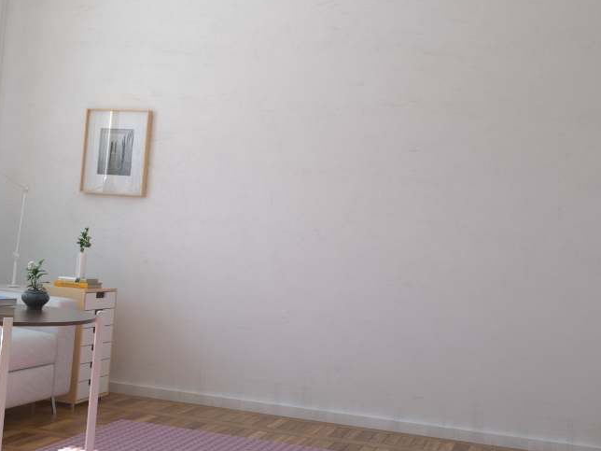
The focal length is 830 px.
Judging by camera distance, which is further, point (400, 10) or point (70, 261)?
point (70, 261)

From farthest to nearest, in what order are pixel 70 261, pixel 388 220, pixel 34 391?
pixel 70 261
pixel 388 220
pixel 34 391

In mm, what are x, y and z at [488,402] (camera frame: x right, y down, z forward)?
(998, 940, 4400)

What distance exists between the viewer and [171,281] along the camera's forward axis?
497 centimetres

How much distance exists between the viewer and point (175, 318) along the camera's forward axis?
4.94 metres

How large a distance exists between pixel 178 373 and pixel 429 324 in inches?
59.9

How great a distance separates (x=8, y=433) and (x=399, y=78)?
107 inches

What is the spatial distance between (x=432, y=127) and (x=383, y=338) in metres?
1.20

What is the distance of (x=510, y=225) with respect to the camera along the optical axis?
4.41 meters

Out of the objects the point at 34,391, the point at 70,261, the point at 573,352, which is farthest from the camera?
the point at 70,261

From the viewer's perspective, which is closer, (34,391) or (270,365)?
(34,391)

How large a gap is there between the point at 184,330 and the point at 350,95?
5.54 feet

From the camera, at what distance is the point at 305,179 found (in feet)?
15.6

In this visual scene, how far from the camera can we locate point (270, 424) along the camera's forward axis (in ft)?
14.6

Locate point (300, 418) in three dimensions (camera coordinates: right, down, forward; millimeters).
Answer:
(-2, 1086, 4672)

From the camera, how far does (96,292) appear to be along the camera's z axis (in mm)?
4818

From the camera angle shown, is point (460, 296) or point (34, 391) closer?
point (34, 391)

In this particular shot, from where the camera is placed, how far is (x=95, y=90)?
5178 mm

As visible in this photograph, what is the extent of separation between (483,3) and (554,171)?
1.00m

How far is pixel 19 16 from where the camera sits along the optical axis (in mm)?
5368

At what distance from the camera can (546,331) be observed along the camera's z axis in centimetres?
433

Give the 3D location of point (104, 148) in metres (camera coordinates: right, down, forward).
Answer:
(-1.20, -0.47, 5.09)

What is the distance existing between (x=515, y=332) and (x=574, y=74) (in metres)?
1.40
